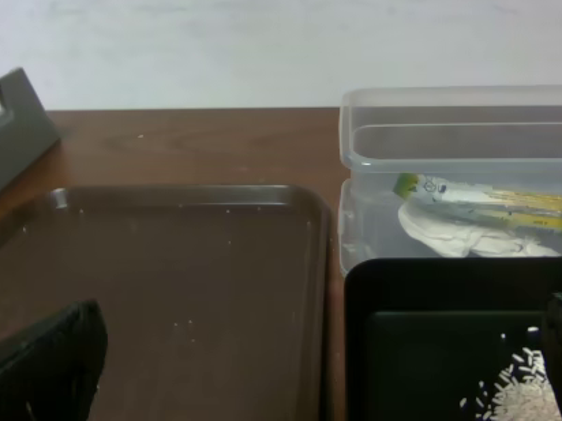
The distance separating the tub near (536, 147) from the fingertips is 0.353 m.
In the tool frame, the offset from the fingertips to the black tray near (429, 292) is 0.077 m right, 0.126 m down and 0.167 m forward.
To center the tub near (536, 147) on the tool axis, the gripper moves 0.192 m right and 0.067 m down.
